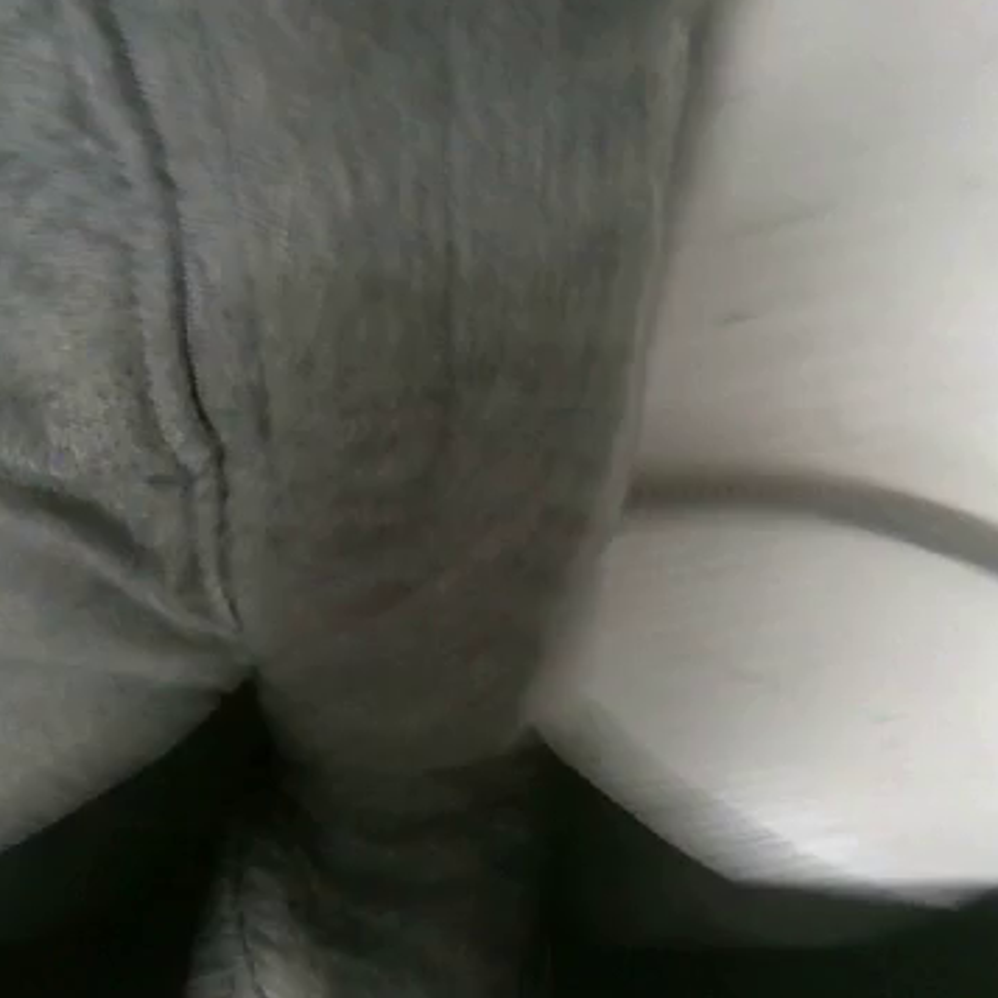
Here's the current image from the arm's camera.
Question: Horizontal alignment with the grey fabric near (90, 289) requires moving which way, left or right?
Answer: left

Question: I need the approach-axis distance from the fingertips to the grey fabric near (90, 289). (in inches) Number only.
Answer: 0.4

